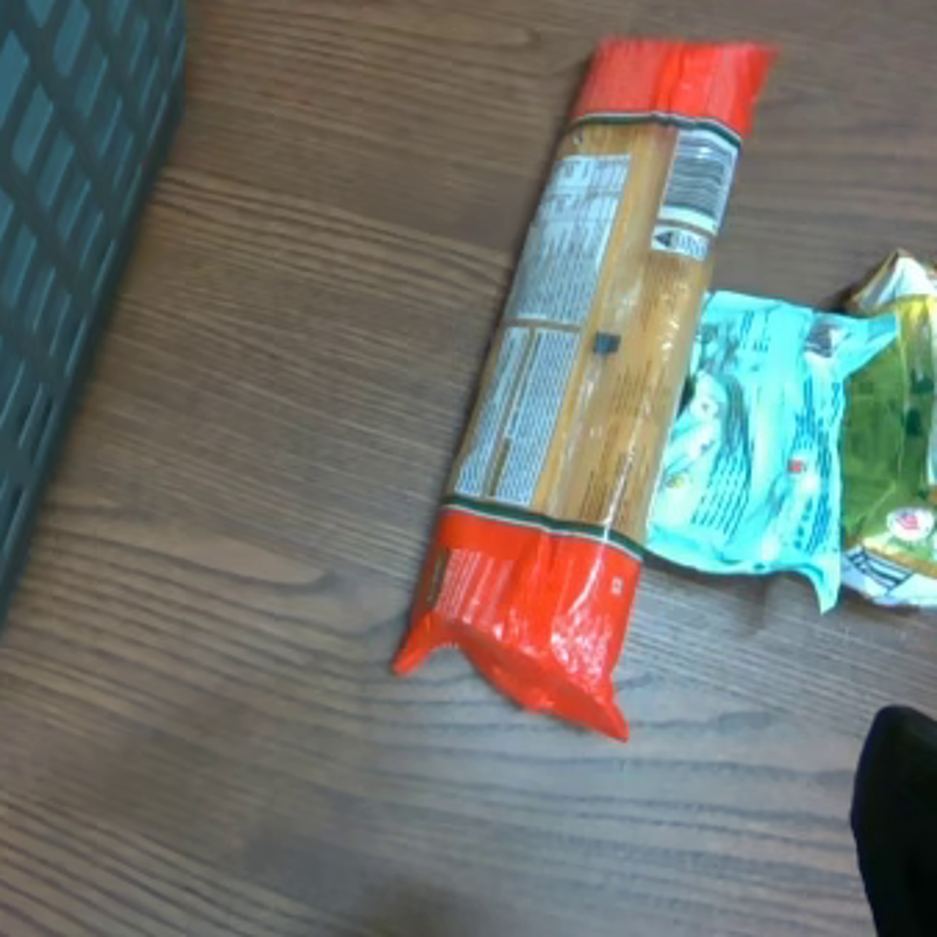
Which way, right or left, would the green packet located at (921, 547) travel in the picture if someone kicked it straight at the long orange-red package?
Answer:
Left.
If a robot asked for the item further right, in the camera's view, chose wrongly, which did it take, the teal packet located at (747, 492) or the long orange-red package?
Answer:
The long orange-red package.
If a divider is placed between the green packet located at (921, 547) and the teal packet located at (747, 492), on which side of it in the image does the teal packet located at (747, 492) end up, left or right?
Answer:
Left.
